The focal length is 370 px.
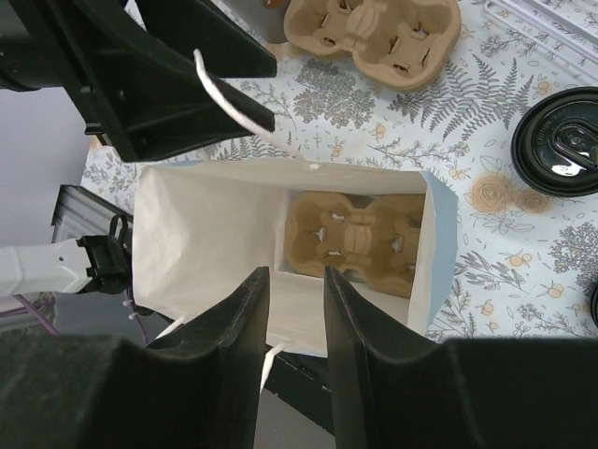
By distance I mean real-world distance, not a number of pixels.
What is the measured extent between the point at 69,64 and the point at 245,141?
1.341 ft

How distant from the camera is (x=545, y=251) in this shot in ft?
1.268

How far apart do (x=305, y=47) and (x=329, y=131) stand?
0.361ft

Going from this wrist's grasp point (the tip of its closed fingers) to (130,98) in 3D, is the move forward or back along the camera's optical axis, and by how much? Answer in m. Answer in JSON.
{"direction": "forward", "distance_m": 0.037}

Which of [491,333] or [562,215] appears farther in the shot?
[491,333]

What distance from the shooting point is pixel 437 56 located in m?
0.382

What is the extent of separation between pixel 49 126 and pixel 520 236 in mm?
828

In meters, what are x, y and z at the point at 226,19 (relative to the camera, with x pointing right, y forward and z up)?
(-0.044, 0.219, 0.126)

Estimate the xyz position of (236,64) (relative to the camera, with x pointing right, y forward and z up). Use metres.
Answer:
(-0.041, 0.237, 0.107)

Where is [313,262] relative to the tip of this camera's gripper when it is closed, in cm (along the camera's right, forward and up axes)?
(1.9, 31.0, -2.3)

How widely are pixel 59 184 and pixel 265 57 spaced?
73.5 cm

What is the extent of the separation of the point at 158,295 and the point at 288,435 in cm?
35.5

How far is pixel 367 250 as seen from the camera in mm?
424

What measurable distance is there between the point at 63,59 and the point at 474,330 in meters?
0.443

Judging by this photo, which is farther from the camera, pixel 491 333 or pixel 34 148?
pixel 34 148

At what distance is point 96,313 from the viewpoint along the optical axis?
73.6 cm

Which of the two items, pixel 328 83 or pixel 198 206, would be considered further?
pixel 328 83

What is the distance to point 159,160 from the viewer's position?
0.208 metres

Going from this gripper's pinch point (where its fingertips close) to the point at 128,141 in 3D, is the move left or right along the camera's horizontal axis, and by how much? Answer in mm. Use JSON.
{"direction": "left", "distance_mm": 88}

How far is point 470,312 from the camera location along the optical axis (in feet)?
1.376

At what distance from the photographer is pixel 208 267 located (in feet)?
1.138

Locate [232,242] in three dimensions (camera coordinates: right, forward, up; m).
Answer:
(-0.070, 0.383, -0.015)

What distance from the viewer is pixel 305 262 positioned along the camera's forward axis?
460 millimetres

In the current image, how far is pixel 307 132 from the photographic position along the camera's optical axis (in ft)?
1.704

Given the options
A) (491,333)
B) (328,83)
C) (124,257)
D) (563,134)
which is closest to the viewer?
(563,134)

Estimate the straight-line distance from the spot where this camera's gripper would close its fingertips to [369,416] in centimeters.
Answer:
9.1

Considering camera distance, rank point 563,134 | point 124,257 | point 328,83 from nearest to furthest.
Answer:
point 563,134 < point 328,83 < point 124,257
